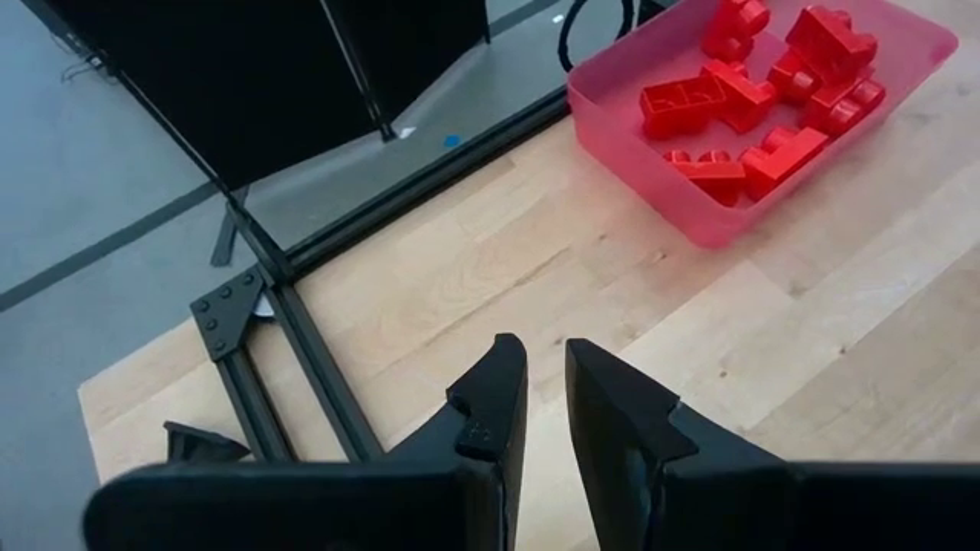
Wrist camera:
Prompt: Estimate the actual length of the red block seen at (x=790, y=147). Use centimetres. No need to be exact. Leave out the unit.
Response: 7

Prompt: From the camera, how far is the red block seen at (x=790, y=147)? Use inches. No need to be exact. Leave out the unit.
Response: 15

